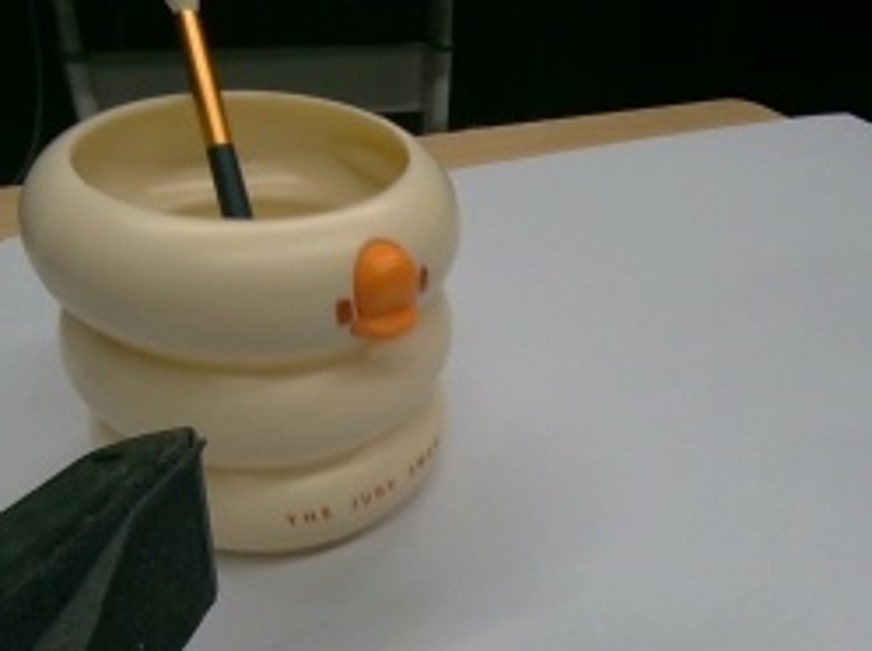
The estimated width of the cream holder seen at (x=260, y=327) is 10 cm.
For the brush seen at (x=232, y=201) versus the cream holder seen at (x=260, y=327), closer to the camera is the cream holder.
